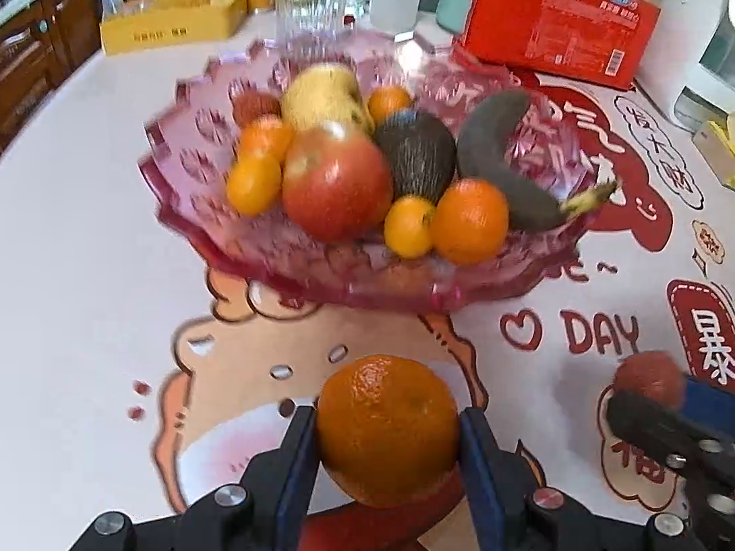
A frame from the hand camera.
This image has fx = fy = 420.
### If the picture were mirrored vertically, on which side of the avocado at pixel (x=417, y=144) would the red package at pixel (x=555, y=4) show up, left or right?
right

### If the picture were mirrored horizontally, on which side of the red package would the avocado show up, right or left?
right

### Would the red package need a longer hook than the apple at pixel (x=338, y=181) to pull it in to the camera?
yes

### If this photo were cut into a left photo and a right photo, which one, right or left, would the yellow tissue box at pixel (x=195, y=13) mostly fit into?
left

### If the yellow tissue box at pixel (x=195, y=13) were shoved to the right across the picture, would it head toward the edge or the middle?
the middle

